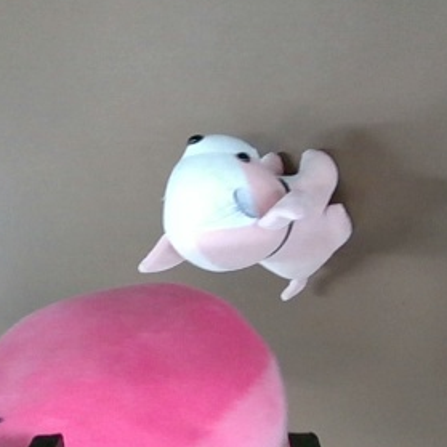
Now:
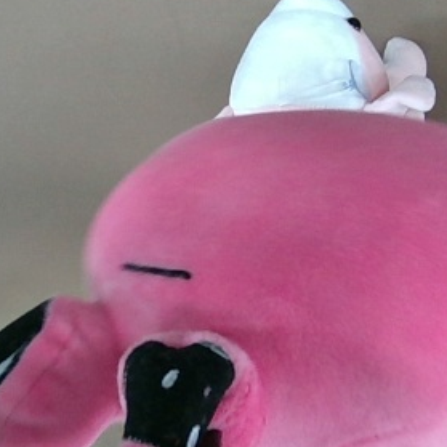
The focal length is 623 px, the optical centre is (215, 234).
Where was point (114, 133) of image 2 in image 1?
[119, 254]
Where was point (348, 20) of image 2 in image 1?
[238, 155]
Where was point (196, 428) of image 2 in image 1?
moved
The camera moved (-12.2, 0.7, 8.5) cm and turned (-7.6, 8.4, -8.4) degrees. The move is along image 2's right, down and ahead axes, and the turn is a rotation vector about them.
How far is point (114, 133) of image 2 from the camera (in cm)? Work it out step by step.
Same point in image 1: (119, 254)
Lens distortion: small
Without the rotation = (119, 254) rotated by (7.6, -8.4, 8.4) degrees = (26, 149)
Disparity in x = 26 - 114 = -88 px
Pixels from centre = 26 - 215 = -189 px
Depth = (focal length * move right - pixels from centre * move ahead) / disparity = (623 * (-12.2) - (-189) * 8.5) / (-88) = (-7600.6 - (-1606.5)) / (-88) = -5994.1 / (-88) = 68.1 cm
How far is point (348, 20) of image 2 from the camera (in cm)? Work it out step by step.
Same point in image 1: (238, 155)
Lens distortion: small
Without the rotation = (238, 155) rotated by (7.6, -8.4, 8.4) degrees = (164, 66)
Disparity in x = 164 - 348 = -184 px
Pixels from centre = 164 - 215 = -51 px
Depth = (focal length * move right - pixels from centre * move ahead) / disparity = (623 * (-12.2) - (-51) * 8.5) / (-184) = (-7600.6 - (-433.5)) / (-184) = -7167.1 / (-184) = 39.0 cm
